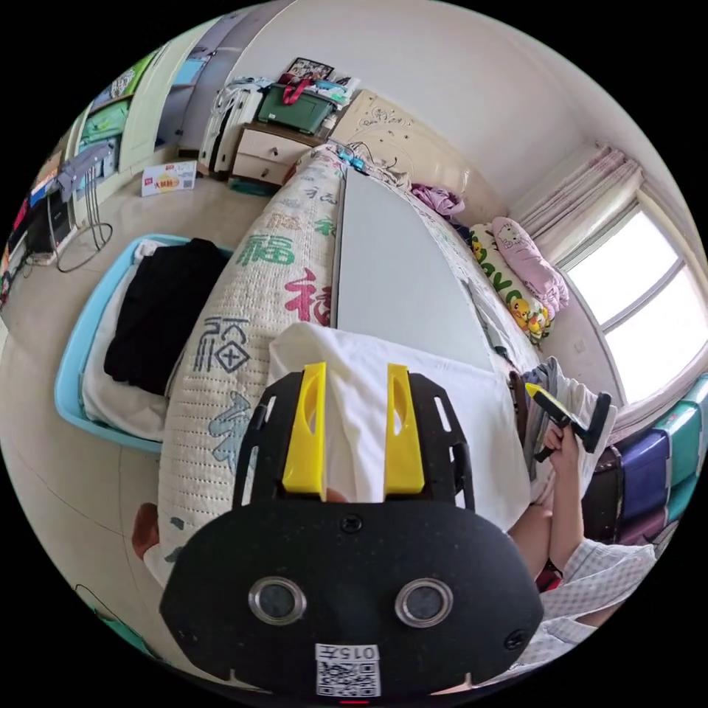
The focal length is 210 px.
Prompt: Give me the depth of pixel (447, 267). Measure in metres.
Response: 0.760 metres

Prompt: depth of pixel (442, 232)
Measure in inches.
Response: 48.4 inches

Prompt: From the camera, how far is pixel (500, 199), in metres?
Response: 1.682 metres

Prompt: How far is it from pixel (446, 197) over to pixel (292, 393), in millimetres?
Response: 2387 millimetres

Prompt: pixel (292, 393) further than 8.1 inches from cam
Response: nope

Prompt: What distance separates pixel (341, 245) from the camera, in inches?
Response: 16.5 inches

